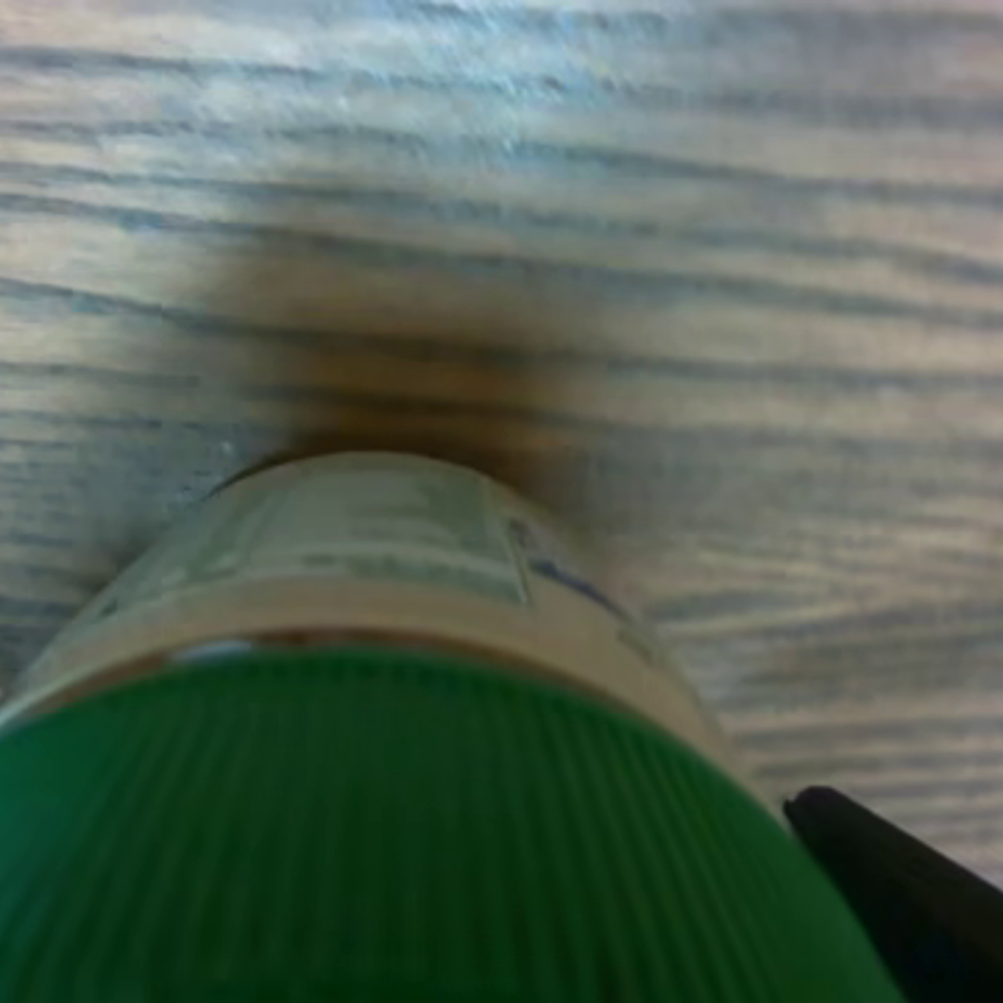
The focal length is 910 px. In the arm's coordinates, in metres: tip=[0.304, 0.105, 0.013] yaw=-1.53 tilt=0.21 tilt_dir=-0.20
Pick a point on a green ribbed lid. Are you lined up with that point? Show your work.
Green ribbed lid: at (352, 823)
Where the gripper would land: (412, 735)
Error right in the image ≈ -0.006 m
Error up in the image ≈ 0.026 m (as if seen from straight overhead; perspective puts the point's pixel below the landing spot)
Image right, in the arm's axes = (cos(yaw), sin(yaw)) = (cos(-1.53), sin(-1.53)) = (0.041, -0.999)
Image up, in the arm's axes = (-sin(yaw), cos(yaw)) = (0.999, 0.041)
Move = error right · image right + error up · image up = -0.006 · (0.041, -0.999) + 0.026 · (0.999, 0.041) = (0.026, 0.007) m
Goal = tip + move = (0.304, 0.105) + (0.026, 0.007) = (0.330, 0.112) m
Length of the move = √(0.026² + 0.007²) = 0.027 m
Lined up (within 0.02 m)? 0.027 ≥ 0.02, so no
